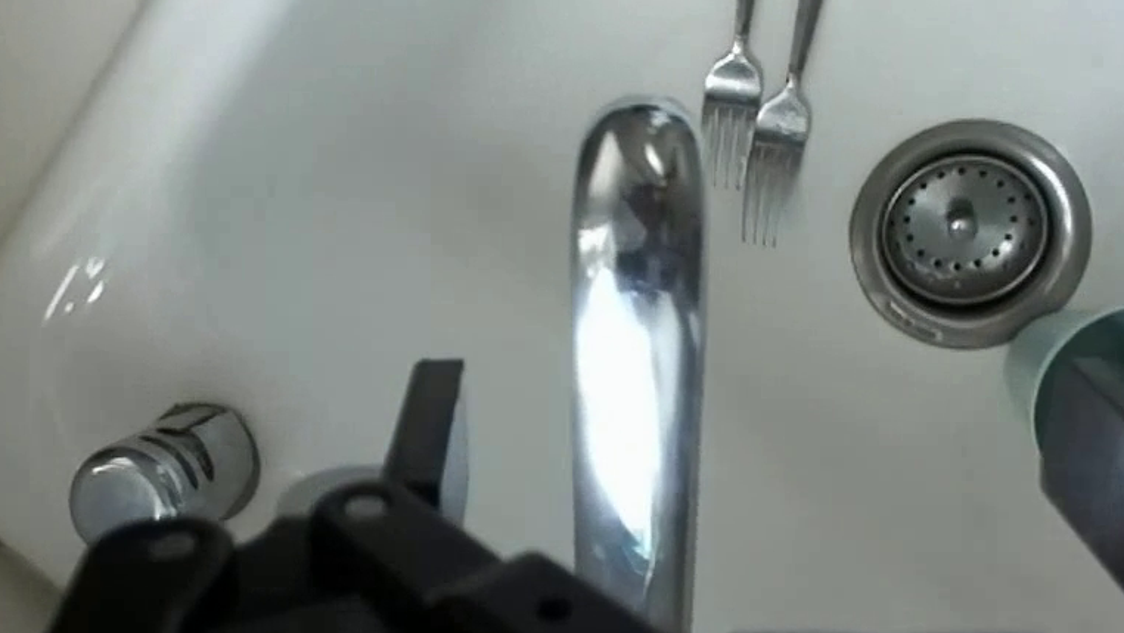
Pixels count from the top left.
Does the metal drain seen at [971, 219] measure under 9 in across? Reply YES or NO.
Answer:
YES
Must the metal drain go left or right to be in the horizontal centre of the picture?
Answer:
Left
